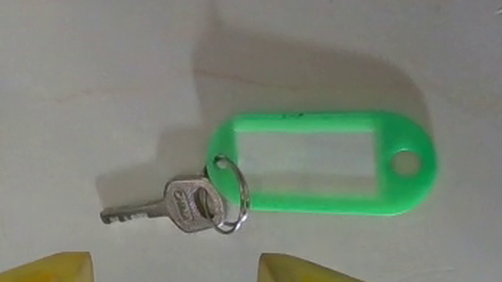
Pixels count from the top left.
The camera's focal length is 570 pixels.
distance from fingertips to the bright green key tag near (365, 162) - 5 centimetres
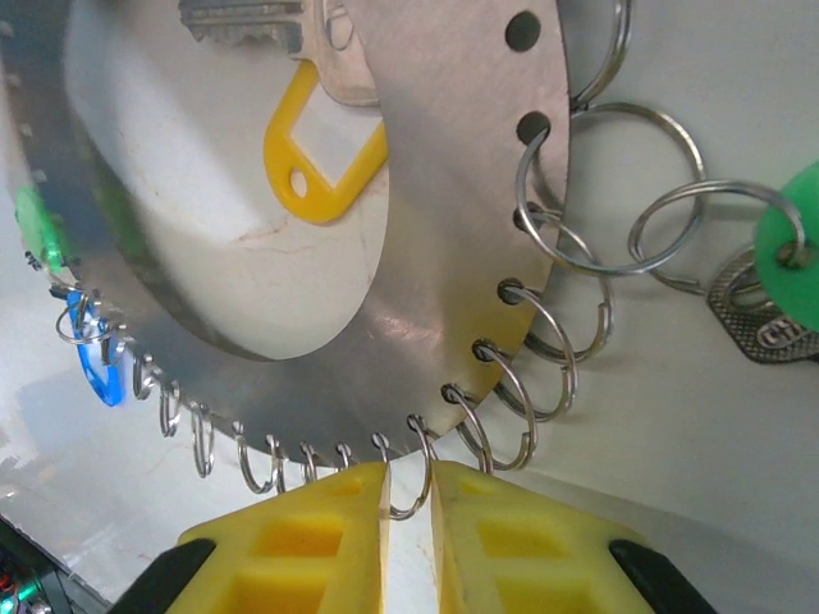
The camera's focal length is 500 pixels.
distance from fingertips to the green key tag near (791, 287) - 7 centimetres
